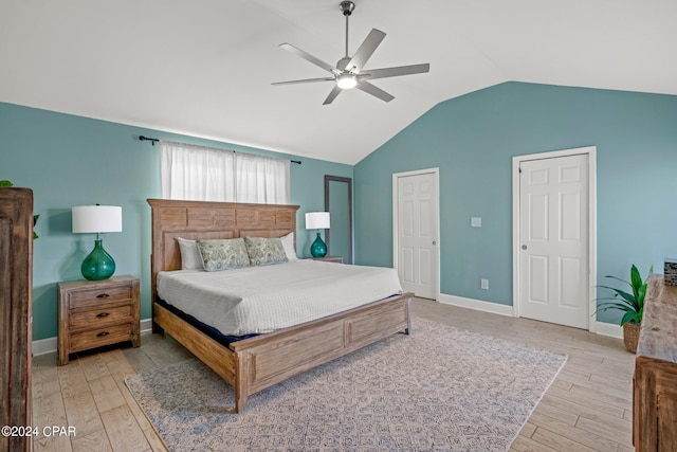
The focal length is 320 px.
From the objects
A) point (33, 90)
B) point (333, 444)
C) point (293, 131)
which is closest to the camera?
point (333, 444)

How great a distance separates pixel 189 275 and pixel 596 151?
15.0 ft

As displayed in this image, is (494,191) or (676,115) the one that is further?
(494,191)

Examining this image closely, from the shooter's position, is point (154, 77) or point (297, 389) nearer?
point (297, 389)

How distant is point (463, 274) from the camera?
4672mm

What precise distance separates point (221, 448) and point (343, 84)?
2.63 meters

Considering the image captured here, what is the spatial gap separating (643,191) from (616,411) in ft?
7.59

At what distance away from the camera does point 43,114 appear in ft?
10.3

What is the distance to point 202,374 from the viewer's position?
2.62 m

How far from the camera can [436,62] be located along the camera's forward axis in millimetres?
3662

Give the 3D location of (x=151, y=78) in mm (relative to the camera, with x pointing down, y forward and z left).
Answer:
(-1449, 3123, 1840)

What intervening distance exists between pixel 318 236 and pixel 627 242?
153 inches

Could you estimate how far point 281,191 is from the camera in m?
5.08

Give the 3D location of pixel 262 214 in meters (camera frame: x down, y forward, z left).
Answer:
(-0.17, 4.69, 1.12)

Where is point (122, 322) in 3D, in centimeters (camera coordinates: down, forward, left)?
(96, 315, 215)

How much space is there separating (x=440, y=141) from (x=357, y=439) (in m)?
4.27

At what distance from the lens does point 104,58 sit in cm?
279

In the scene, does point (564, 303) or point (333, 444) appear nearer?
point (333, 444)

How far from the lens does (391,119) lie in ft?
16.6

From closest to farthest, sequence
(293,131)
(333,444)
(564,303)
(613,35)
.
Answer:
(333,444) < (613,35) < (564,303) < (293,131)

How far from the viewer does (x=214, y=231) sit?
163 inches

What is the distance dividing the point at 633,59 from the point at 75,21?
4385 mm

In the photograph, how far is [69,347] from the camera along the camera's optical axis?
9.34 feet
